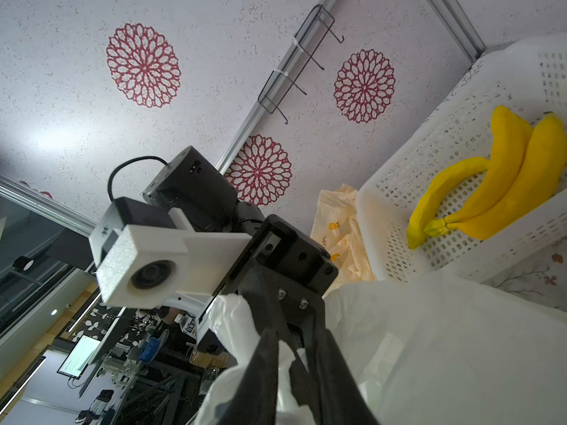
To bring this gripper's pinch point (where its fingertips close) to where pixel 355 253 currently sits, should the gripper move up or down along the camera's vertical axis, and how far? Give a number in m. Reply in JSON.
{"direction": "down", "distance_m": 0.026}

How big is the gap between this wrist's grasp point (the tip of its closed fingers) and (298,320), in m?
0.062

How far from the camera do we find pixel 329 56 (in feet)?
1.974

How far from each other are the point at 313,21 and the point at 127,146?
573mm

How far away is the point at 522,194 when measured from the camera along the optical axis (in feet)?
0.897

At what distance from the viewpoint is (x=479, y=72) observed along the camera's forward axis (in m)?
0.376

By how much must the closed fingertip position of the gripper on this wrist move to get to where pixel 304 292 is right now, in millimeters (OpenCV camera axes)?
(9, 3, 71)

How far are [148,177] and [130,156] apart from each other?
66 mm

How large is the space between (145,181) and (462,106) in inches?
31.17

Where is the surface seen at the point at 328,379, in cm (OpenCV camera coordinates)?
(1.3, 4.5, 6.9)

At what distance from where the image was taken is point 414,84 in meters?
0.636

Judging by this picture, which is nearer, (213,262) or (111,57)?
(213,262)

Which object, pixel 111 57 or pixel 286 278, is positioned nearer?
pixel 286 278

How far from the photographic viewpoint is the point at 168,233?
0.420ft

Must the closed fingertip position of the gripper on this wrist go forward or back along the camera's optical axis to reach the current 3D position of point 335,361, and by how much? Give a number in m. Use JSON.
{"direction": "back", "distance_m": 0.021}

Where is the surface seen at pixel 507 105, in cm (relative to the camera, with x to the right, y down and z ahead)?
(37.8, -16.7, 37.4)

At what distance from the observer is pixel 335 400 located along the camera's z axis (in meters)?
0.062

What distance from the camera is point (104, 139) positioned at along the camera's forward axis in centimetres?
66.9

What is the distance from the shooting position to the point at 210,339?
16.0cm

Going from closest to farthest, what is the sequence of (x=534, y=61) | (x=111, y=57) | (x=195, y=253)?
(x=195, y=253) < (x=534, y=61) < (x=111, y=57)

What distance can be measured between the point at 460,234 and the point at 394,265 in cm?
12.2

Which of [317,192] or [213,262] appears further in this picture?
[317,192]

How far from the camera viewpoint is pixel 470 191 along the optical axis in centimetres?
39.4

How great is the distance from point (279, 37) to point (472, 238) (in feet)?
1.895

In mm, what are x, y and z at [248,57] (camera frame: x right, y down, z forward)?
(-86, -364, 596)

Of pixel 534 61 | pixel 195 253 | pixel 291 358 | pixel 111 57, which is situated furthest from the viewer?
pixel 111 57

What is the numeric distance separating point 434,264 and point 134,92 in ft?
2.516
